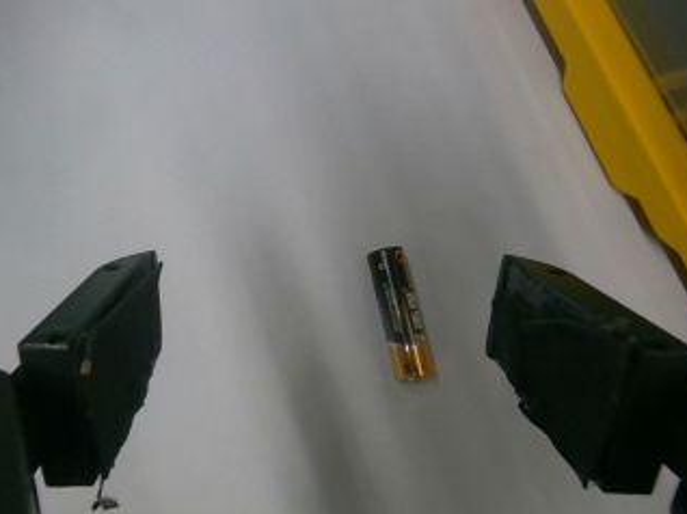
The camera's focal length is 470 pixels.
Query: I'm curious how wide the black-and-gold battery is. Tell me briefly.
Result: Around 13 mm, I'd say.
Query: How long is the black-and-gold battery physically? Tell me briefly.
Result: About 48 mm, I think.
